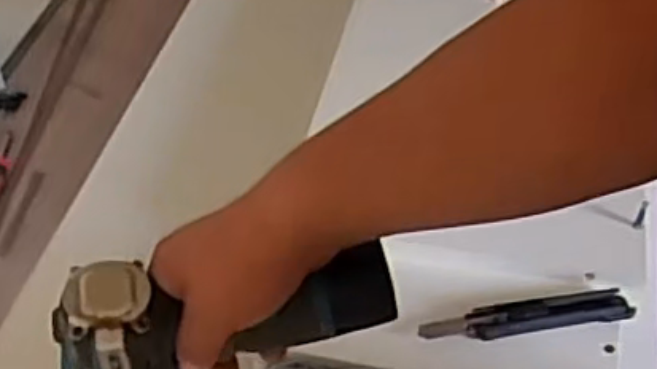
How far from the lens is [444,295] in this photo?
0.864 meters

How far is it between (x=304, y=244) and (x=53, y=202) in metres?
1.800

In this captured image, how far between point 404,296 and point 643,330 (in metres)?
0.215

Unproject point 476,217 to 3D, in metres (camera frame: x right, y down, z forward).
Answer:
(0.076, 0.017, 0.488)

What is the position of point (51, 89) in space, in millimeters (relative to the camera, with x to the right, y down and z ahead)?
(-676, -230, 2357)

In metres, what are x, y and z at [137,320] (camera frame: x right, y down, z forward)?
(-0.107, 0.077, 0.534)

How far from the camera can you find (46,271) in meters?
1.029

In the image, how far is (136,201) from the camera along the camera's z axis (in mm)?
1238

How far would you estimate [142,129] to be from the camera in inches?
51.95

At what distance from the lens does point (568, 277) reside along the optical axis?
0.873 metres

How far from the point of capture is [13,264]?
2054 millimetres

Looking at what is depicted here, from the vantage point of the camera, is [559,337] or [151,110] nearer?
[559,337]

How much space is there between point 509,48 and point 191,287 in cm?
22.3

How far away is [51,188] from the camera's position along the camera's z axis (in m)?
2.214

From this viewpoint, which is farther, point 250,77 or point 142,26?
point 142,26

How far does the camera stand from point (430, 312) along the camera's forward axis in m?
0.858

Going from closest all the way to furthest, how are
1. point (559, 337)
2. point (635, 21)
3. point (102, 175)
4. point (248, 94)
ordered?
1. point (635, 21)
2. point (559, 337)
3. point (102, 175)
4. point (248, 94)

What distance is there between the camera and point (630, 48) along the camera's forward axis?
42.6 centimetres

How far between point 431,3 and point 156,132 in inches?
16.53

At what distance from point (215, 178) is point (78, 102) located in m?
1.128

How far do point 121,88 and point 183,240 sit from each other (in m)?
2.003

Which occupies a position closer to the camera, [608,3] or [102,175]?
[608,3]

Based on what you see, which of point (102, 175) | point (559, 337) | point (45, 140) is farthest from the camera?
point (45, 140)
